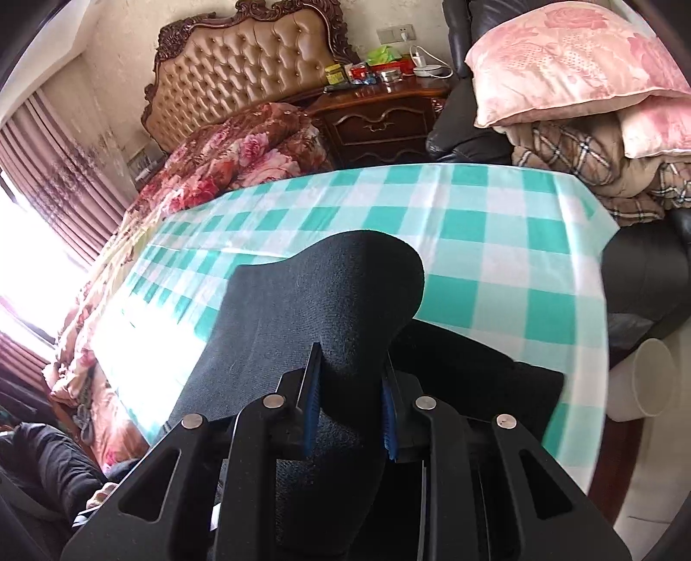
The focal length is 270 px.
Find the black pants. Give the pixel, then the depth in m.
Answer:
[328,302], 0.136 m

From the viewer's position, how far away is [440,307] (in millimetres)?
265

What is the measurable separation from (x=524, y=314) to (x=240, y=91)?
183.3 centimetres

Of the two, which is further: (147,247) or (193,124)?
(193,124)

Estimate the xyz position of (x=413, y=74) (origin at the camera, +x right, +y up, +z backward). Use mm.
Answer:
(272, 876, -817)

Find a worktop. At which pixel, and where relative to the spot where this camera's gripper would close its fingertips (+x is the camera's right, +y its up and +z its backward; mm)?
(497, 242), offset (178, 89, -150)

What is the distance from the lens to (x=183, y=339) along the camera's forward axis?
40.1cm

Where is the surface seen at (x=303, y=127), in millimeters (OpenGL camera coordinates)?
(-207, 752, -1093)

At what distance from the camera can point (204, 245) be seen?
1.818 feet

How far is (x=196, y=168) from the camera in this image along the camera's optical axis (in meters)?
1.174

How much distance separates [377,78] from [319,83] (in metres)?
0.412

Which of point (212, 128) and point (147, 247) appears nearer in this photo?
point (147, 247)

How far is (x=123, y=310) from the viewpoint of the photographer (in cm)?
58.5

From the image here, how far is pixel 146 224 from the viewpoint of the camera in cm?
104.5

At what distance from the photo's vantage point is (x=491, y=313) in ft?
0.782

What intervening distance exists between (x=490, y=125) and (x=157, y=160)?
290.0 cm

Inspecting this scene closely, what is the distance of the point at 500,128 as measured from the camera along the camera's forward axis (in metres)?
0.393

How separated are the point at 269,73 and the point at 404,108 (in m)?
0.905

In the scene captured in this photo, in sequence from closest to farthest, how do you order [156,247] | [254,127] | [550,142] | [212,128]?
[550,142] < [156,247] < [254,127] < [212,128]
